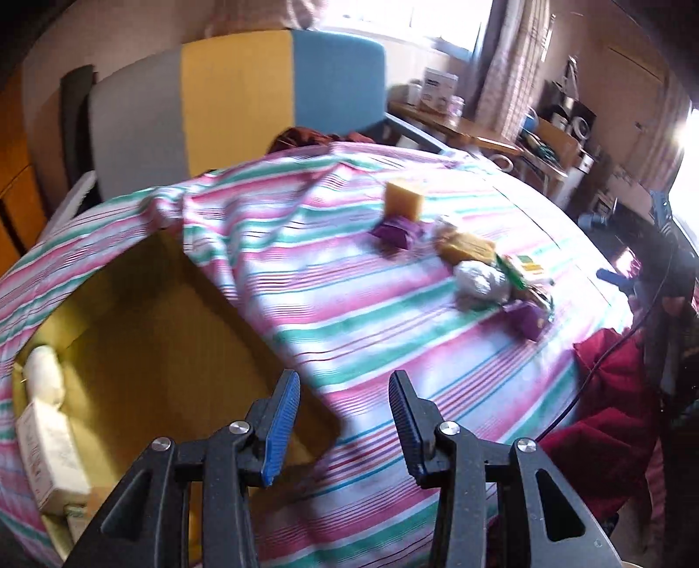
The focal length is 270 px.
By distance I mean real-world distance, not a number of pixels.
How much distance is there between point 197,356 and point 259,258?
128 mm

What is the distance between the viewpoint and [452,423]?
0.08m

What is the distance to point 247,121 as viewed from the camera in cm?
70.0

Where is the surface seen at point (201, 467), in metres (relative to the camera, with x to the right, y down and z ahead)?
(-0.043, 0.049, 0.062)

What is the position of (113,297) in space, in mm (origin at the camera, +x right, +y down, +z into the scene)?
(-264, -9, 225)

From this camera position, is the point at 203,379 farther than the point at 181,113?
No

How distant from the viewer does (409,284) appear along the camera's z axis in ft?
0.97

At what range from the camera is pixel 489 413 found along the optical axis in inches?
8.07

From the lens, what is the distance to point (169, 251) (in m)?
0.25

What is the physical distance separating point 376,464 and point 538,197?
814 millimetres

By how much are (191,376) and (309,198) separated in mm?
277

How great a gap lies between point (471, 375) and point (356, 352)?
0.370 ft

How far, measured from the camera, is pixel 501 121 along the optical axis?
43.46 inches

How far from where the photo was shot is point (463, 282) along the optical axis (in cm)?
27.7

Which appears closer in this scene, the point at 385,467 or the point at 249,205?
the point at 385,467

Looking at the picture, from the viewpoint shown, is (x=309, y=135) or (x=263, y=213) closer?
(x=263, y=213)

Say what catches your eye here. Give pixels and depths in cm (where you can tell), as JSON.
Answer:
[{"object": "cream-coloured packet", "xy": [44, 373]}, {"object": "striped tablecloth", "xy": [305, 271], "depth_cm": 28.5}, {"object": "open cardboard box", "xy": [174, 315], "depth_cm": 23.5}, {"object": "red cloth", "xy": [612, 401]}]

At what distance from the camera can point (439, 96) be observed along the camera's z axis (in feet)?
2.95
